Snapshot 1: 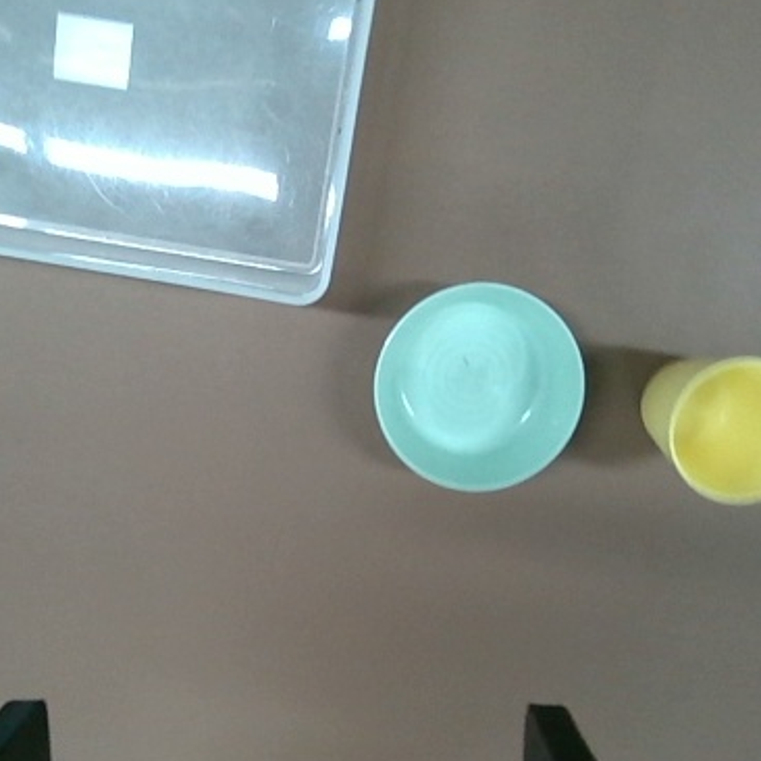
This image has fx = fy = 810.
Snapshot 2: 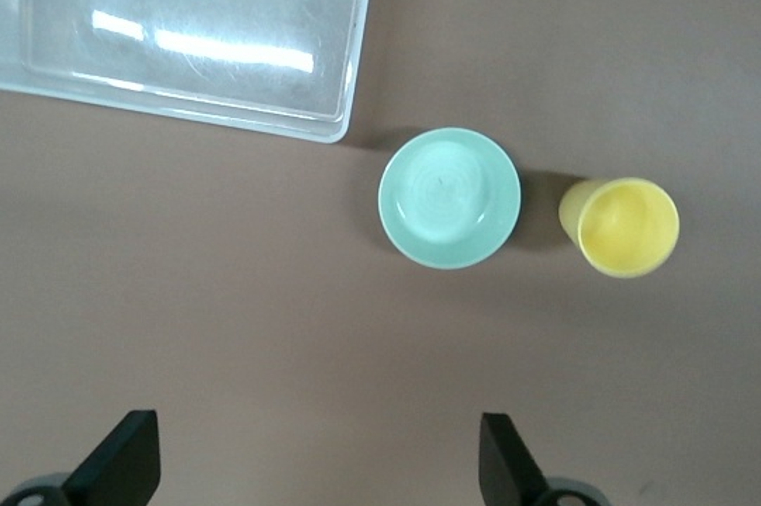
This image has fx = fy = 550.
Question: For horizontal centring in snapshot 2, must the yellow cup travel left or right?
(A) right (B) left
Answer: B

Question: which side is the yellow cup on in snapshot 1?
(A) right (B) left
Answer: A

